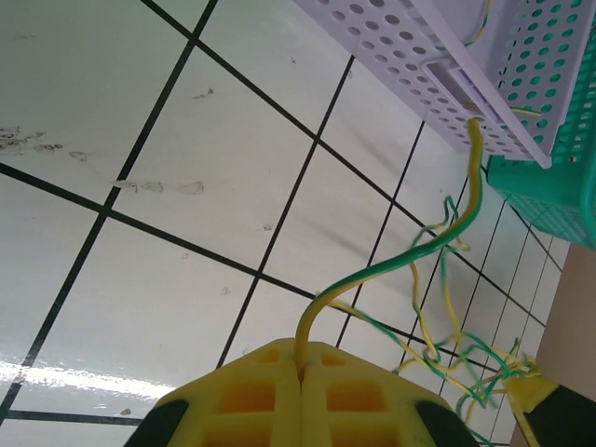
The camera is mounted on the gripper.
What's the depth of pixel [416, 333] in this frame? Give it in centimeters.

36.7

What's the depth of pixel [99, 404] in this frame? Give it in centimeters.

18.8

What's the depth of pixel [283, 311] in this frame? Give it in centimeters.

25.7

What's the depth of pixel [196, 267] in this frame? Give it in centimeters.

21.2

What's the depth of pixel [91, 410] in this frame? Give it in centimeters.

18.7

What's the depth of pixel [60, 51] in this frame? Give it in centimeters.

15.9

